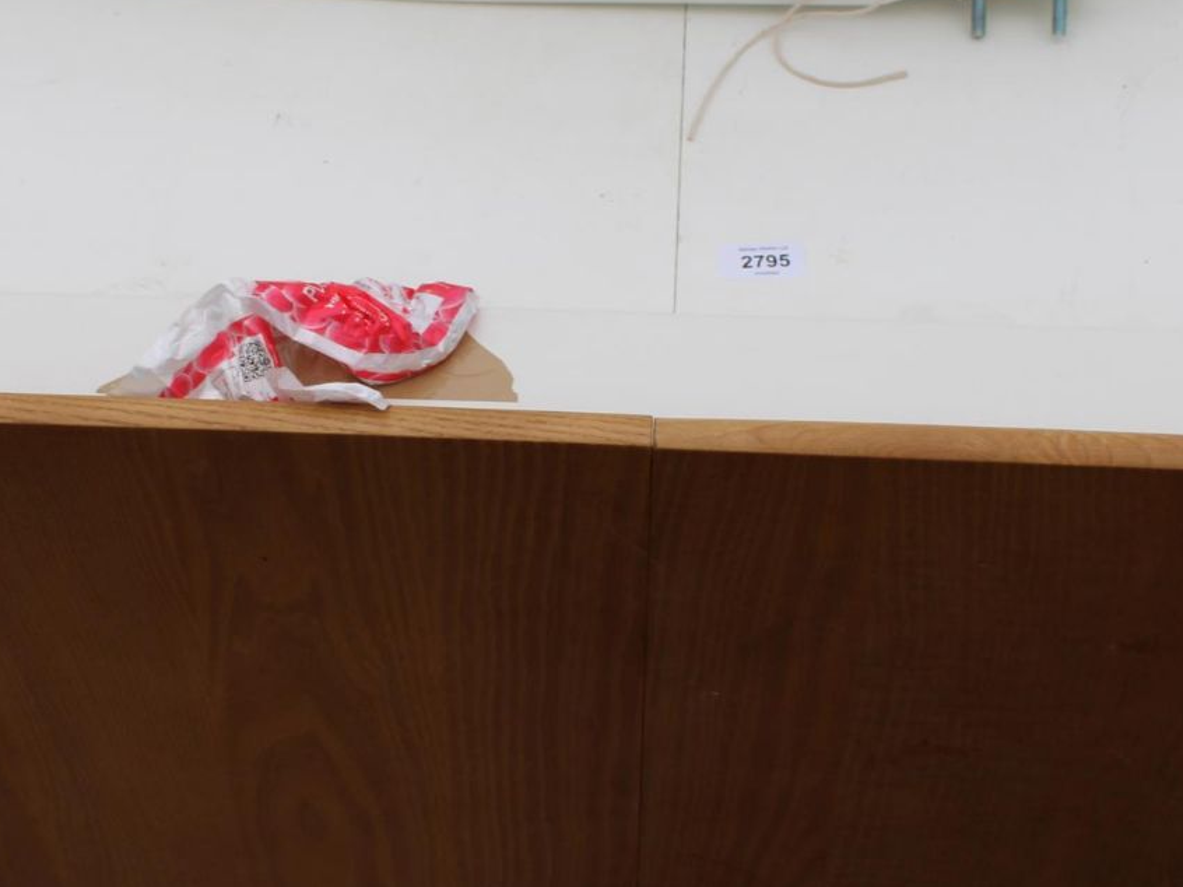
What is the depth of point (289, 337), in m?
1.055
